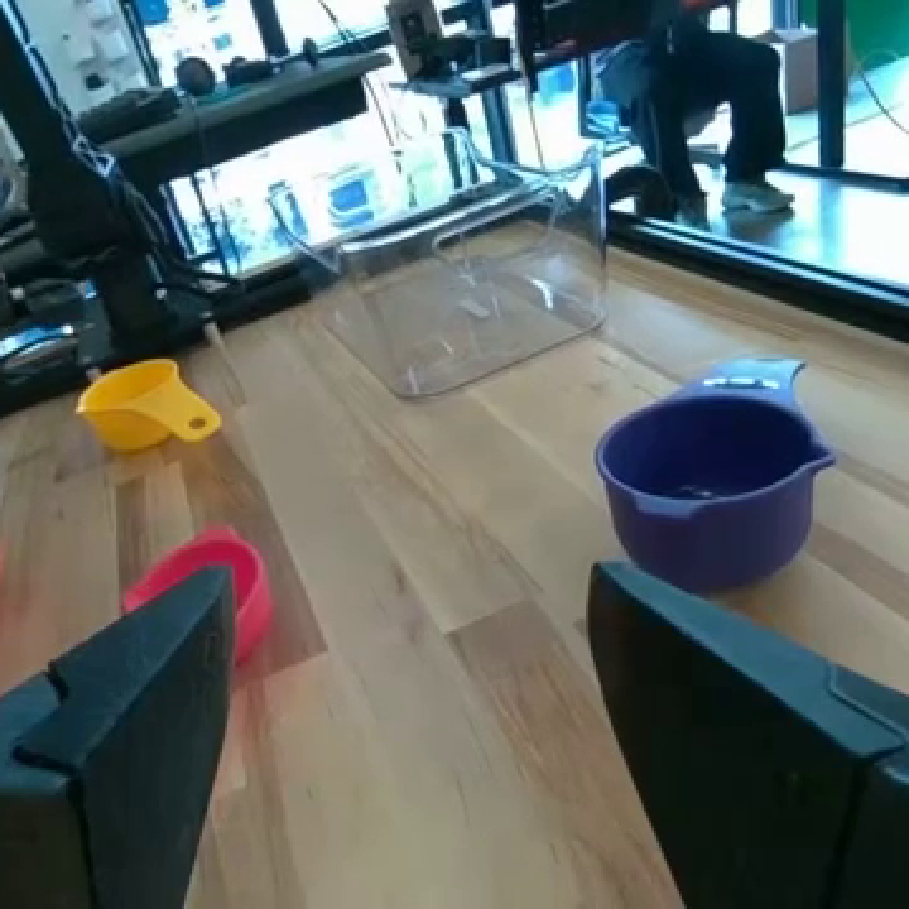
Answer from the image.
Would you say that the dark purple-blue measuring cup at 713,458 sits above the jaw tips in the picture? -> yes
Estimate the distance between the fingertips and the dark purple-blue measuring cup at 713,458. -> 26.4 centimetres
